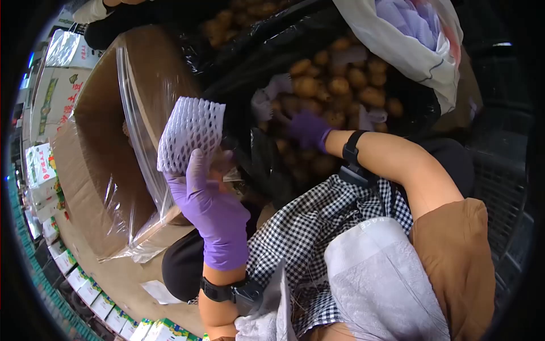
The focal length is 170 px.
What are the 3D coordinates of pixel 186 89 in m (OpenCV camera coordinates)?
(-0.177, -0.160, 0.290)

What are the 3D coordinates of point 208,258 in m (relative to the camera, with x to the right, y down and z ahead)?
(-0.079, 0.104, 0.176)

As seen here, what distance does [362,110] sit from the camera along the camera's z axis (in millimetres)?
382

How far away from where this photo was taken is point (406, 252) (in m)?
0.119

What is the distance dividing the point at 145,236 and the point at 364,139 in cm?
47.7

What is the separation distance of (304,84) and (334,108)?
4.74 inches

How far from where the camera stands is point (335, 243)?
0.188 meters

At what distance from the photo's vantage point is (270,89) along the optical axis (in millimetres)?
410

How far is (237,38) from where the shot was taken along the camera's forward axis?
23.6 centimetres

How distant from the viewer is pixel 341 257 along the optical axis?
0.173 metres

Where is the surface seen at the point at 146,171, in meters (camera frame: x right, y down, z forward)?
(-0.229, 0.004, 0.251)

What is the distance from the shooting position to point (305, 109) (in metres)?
0.405

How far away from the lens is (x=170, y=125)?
17.6 cm

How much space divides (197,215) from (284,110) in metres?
0.355

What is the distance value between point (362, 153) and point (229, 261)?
253 millimetres

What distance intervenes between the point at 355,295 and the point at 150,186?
1.146 ft

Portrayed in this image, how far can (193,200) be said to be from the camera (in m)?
0.151
